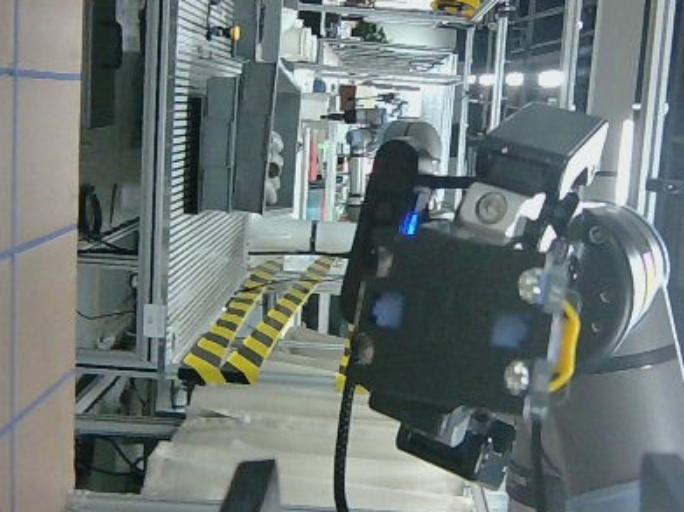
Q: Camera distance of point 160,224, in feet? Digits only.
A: 6.2
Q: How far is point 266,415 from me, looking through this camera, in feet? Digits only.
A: 9.0
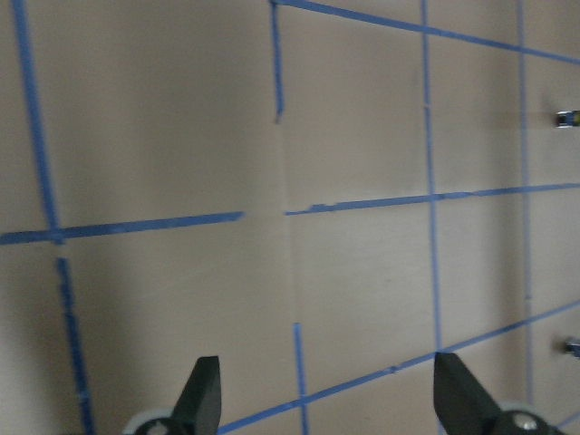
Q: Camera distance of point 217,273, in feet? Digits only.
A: 1.5
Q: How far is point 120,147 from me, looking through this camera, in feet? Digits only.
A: 1.3
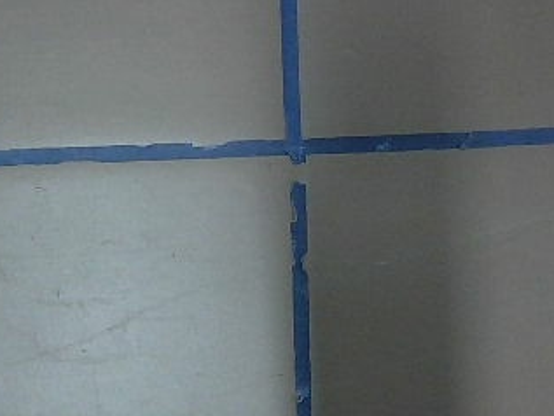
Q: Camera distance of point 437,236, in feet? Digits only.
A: 1.7
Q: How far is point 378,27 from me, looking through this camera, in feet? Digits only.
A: 1.6
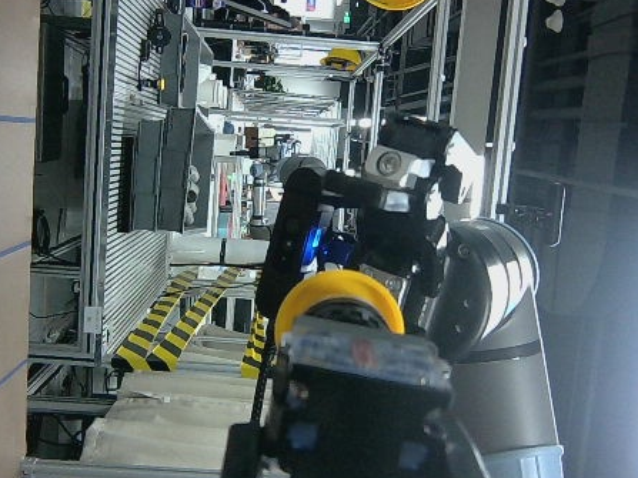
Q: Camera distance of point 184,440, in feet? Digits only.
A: 8.0
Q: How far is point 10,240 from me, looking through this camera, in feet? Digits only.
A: 3.9
